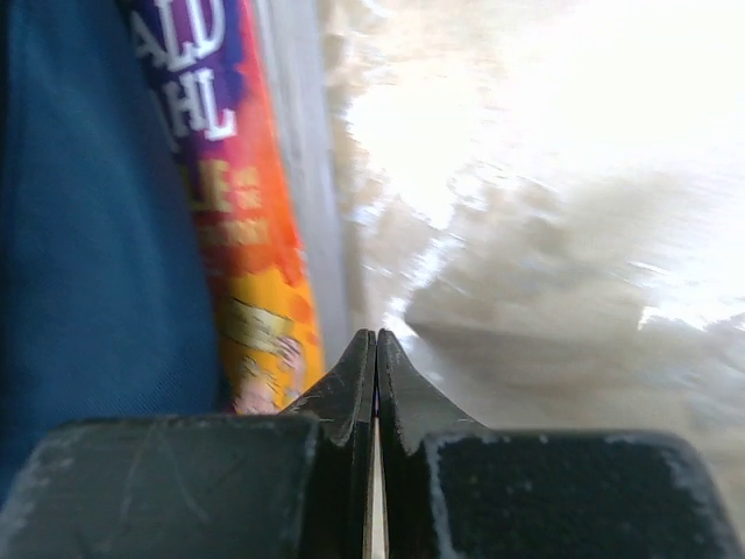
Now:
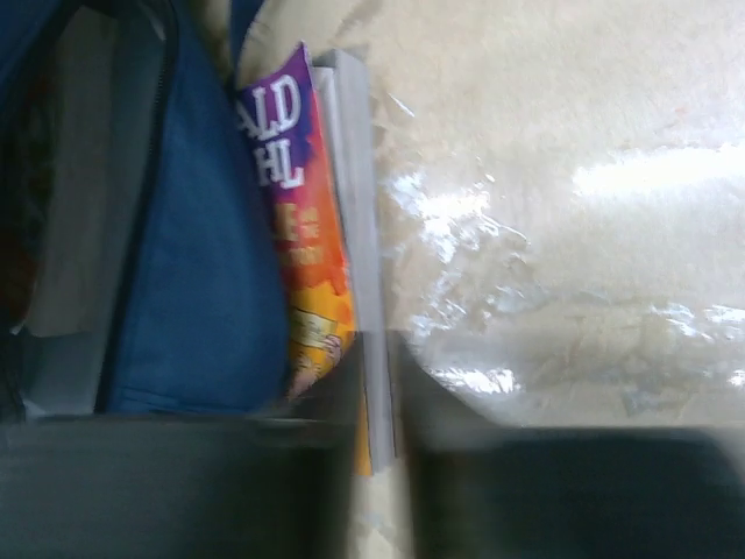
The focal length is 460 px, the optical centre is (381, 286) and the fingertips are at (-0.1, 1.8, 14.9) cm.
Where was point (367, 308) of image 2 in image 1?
[326, 296]
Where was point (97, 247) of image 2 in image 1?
out of view
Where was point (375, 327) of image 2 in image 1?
[338, 317]
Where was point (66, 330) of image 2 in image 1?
out of view
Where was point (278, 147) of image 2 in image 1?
[197, 81]
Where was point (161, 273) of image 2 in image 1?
[28, 267]
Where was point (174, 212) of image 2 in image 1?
[39, 180]
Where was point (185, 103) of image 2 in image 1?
[42, 9]
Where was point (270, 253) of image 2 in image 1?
[187, 227]
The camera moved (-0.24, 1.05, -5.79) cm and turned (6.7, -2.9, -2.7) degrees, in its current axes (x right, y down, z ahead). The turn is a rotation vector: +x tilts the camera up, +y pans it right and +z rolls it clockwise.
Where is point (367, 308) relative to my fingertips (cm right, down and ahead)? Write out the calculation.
In image 1: (326, 296)
Lens distortion: small
Corrected for the turn = (326, 296) rotated by (-6.7, 2.9, 2.7) degrees = (347, 348)
Shift in y = 348 − 308 = 40 px
Pixels from centre = 348 − 286 = 62 px
Depth = (focal length × move down − pixels from centre × move ahead) / shift = (460 × 1.05 − 62 × (-5.79)) / 40 = (483 − (-358.98)) / 40 = 841.98 / 40 = 21.0 cm
Right of the camera = (x − centre x) × depth / focal length = (367 − 381) × 21.0 / 460 = -0.6 cm
Down from the camera = (y − centre y) × depth / focal length = (308 − 286) × 21.0 / 460 = 1.0 cm
From the fingertips = (right, down, depth) − fingertips = (-0.6, 1.0, 21.0) − (-0.1, 1.8, 14.9) = (-0.5, -0.8, 6.1) cm
Would the fingertips close on that exact spot? no
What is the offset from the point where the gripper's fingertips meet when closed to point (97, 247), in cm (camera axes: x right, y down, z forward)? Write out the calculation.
In image 1: out of view, so can't triangulate
Estimated depth ≈ 23.9 cm
Right of the camera ≈ -15.0 cm
Down from the camera ≈ -2.1 cm
From the fingertips = (right, down, depth) − fingertips = (-15.0, -2.1, 23.9) − (-0.1, 1.8, 14.9) = (-14.9, -3.9, 9.0) cm
Would the fingertips close on that exact spot? no
